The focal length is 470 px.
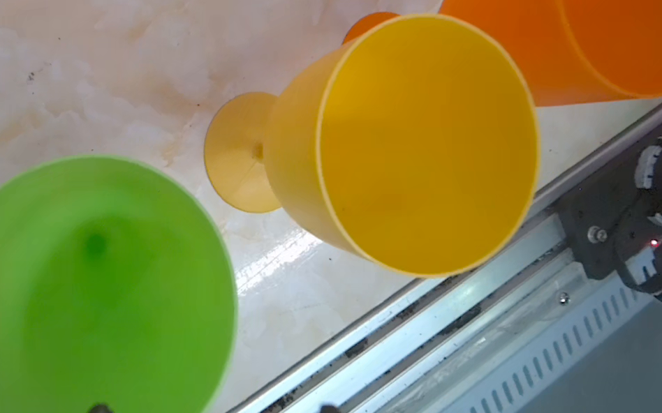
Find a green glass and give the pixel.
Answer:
(80, 313)

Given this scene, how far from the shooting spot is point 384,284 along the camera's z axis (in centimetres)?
36.4

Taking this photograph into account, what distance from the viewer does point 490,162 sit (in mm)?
196

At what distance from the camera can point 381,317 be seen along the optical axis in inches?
14.33

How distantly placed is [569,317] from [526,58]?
0.962ft

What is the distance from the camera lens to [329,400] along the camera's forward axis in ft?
1.150

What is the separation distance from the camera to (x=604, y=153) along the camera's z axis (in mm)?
453

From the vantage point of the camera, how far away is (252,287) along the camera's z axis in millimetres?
315

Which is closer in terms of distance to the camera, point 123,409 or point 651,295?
point 123,409

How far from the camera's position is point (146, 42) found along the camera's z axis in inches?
10.53

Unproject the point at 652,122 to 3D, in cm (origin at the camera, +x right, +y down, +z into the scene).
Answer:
(25.9, -7.0, 47.5)

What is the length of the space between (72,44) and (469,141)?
21.9 centimetres

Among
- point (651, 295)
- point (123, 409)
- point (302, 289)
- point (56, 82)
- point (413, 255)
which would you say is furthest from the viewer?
point (651, 295)

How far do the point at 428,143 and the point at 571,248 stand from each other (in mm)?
277

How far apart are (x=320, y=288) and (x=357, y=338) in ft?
0.148

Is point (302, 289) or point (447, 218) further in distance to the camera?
point (302, 289)

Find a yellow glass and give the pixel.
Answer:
(414, 139)

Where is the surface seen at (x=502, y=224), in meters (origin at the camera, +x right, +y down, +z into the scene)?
(0.056, 0.005, 0.187)

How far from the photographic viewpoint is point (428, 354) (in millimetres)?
388
